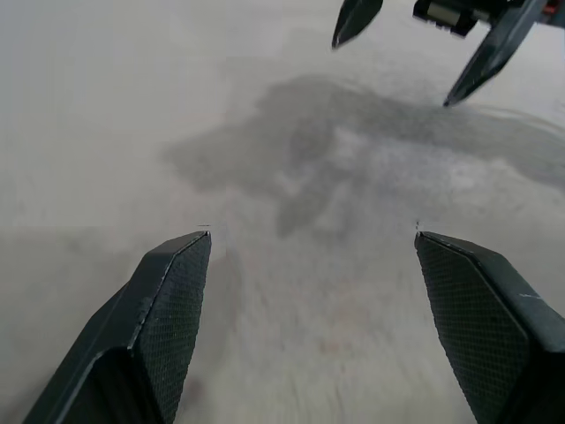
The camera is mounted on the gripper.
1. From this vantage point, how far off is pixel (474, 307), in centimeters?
It's about 7.4 cm away.
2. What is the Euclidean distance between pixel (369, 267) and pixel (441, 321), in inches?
About 4.8 in apart.
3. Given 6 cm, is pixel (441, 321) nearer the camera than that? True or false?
False
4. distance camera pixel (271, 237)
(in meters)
Close to 0.220 m.
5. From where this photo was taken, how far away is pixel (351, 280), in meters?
The camera is 0.206 m from pixel (351, 280).
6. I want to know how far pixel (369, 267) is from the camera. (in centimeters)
I'd estimate 21.3 cm.
